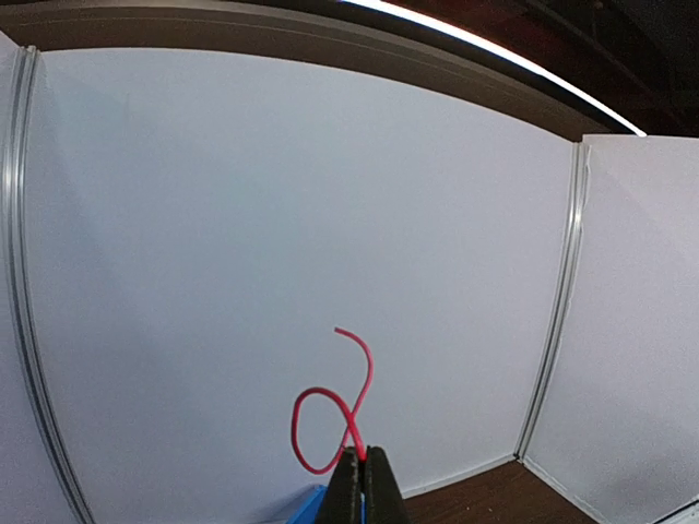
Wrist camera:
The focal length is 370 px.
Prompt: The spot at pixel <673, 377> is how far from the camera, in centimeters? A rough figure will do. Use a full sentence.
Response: In camera coordinates, the spot at pixel <673, 377> has a depth of 59 centimeters.

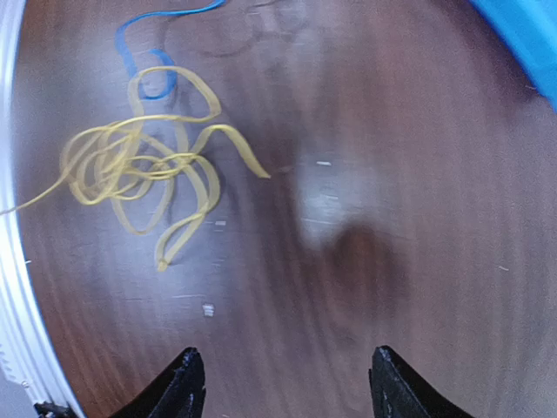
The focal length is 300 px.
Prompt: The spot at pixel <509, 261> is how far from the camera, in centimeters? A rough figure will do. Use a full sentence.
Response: In camera coordinates, the spot at pixel <509, 261> has a depth of 19 centimeters.

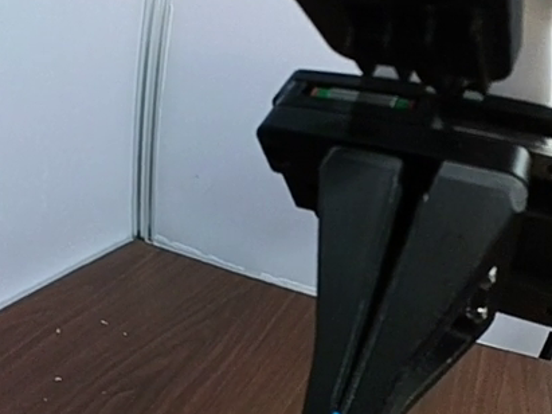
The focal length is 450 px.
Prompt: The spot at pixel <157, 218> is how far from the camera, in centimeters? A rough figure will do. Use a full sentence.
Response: In camera coordinates, the spot at pixel <157, 218> has a depth of 80 centimeters.

